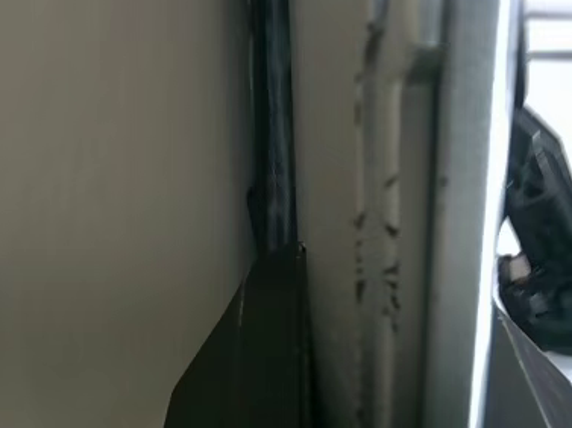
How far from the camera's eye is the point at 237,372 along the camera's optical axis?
0.066 m

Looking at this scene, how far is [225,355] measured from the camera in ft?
0.224

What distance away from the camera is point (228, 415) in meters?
0.062

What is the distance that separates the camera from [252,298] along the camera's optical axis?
0.244 ft

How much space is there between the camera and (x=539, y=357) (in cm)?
7.3

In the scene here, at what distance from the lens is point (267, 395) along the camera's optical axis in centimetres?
6.3

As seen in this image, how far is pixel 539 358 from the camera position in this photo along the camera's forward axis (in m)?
0.073

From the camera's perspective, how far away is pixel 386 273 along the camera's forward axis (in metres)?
0.055

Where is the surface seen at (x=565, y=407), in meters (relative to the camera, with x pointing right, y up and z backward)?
(0.031, -0.022, -0.066)

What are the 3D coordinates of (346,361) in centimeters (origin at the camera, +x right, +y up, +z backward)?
(0.6, -1.5, -6.0)

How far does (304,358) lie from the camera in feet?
0.219
